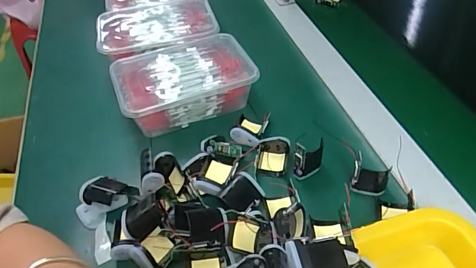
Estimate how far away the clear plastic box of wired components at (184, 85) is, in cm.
50.7
